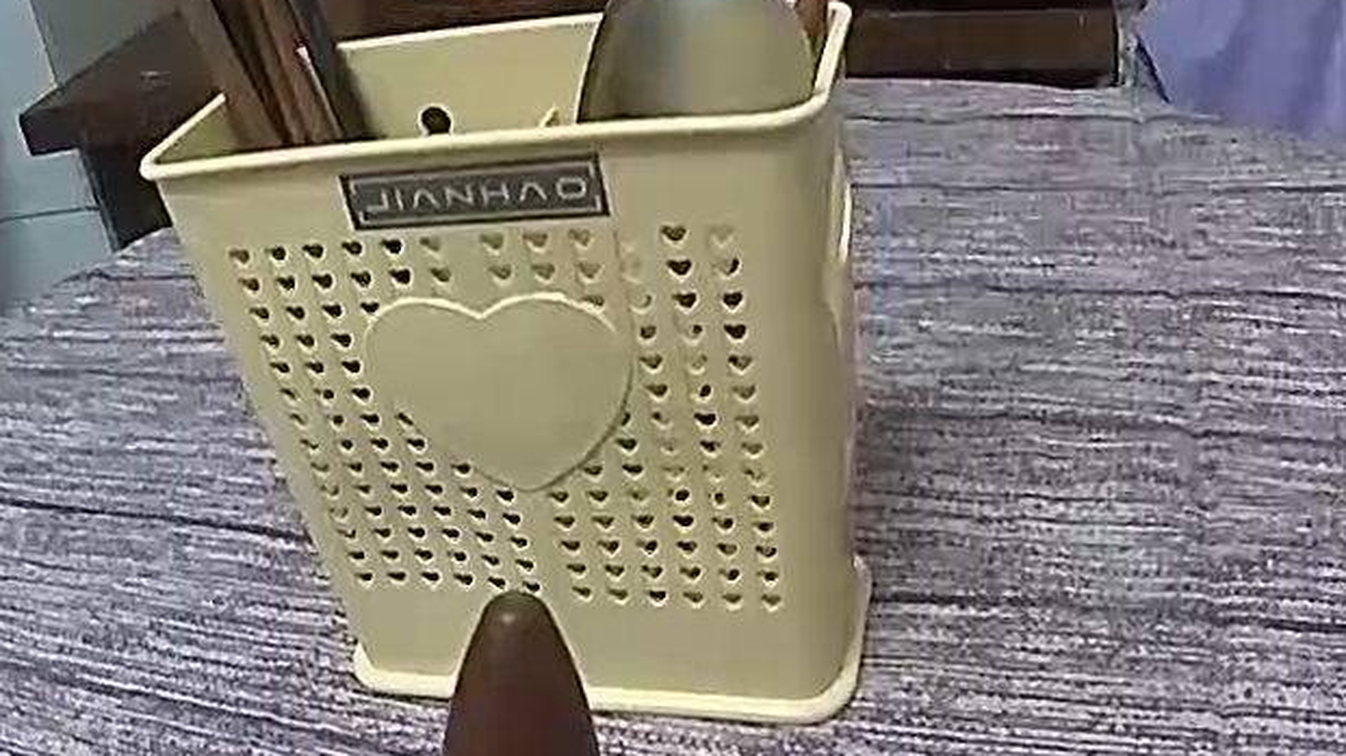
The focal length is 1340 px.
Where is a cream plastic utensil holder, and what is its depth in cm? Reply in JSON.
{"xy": [547, 358], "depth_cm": 26.3}
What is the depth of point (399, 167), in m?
0.246
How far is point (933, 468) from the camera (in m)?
0.376
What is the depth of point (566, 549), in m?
0.300
